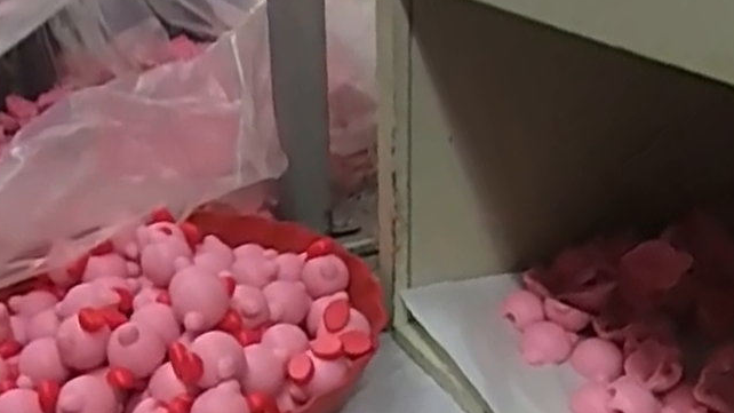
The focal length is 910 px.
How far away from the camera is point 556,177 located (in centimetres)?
60.2

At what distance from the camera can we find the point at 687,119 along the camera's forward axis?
0.606 metres

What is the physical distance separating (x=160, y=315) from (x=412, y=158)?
0.165 m

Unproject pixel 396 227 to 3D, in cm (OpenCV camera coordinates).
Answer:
(1.7, 1.2, 53.1)

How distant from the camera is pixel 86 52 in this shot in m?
0.893

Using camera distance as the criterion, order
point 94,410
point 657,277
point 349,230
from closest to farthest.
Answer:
point 94,410 < point 657,277 < point 349,230

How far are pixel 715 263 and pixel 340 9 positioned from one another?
0.310 metres

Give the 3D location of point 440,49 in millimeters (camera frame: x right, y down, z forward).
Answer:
(40, -86, 506)

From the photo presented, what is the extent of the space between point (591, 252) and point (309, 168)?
0.725ft

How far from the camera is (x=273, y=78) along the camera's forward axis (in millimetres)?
625

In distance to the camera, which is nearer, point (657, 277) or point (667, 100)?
point (657, 277)

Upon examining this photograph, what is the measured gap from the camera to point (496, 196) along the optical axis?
0.572 meters

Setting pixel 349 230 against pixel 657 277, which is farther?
pixel 349 230

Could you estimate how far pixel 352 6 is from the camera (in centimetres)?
67.2

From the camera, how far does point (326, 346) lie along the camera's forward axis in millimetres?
469

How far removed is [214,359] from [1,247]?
17.5 cm

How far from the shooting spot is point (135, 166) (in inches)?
21.99

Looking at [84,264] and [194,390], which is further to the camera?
[84,264]

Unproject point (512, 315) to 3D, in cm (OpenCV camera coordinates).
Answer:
(8.6, 6.4, 54.2)

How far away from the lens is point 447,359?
0.521m

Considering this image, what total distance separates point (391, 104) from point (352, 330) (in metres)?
0.122

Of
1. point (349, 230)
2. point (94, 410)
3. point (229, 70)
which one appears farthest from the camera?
point (349, 230)

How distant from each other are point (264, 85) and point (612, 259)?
0.256m
